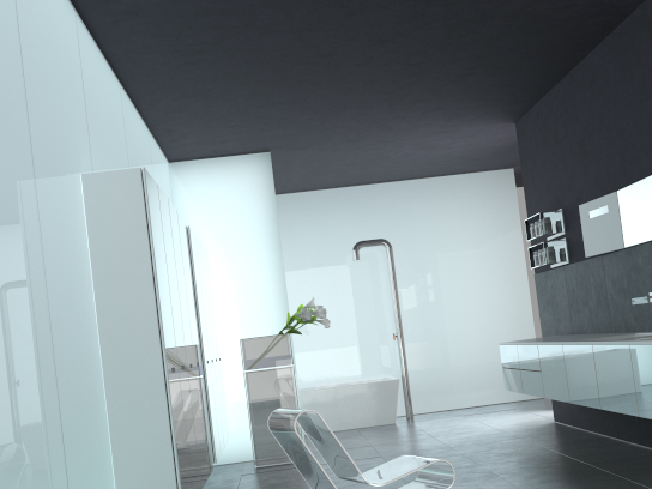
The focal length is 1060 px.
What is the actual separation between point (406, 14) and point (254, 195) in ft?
17.4

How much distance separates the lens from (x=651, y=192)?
8876 mm

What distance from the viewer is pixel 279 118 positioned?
11488 mm

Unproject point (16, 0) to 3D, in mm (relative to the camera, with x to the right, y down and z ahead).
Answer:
(-1552, -1221, 5417)

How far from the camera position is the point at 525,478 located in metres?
8.83

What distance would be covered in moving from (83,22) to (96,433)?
9.92ft

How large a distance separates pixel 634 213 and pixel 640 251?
0.33 m

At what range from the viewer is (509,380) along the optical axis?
11.9m

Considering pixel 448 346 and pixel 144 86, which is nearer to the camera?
pixel 144 86

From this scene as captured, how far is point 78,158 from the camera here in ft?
21.9

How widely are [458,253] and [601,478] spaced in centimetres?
897

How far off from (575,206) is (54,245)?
6953mm

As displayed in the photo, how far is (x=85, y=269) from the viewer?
21.1 feet

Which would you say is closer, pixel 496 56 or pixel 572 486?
pixel 572 486

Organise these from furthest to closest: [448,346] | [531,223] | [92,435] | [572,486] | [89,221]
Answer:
[448,346] → [531,223] → [572,486] → [89,221] → [92,435]

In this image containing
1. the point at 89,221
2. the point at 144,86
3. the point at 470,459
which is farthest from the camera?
the point at 470,459

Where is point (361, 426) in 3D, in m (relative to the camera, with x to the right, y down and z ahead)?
(0.52, 2.69, 15.65)

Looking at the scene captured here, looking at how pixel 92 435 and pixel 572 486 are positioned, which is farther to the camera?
pixel 572 486

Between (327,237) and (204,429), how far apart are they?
8.51m

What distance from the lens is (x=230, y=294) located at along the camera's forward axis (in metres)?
13.1

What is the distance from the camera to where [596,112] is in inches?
402

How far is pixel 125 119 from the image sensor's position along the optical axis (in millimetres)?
9354

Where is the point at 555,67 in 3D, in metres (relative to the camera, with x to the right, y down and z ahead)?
(2.30, -1.77, 10.66)
